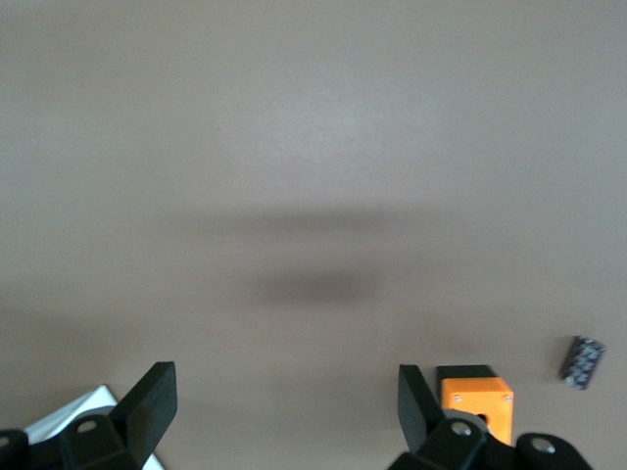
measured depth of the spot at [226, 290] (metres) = 0.496
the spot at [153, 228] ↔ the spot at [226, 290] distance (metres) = 0.123
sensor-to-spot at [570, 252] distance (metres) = 0.473
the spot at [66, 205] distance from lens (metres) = 0.482
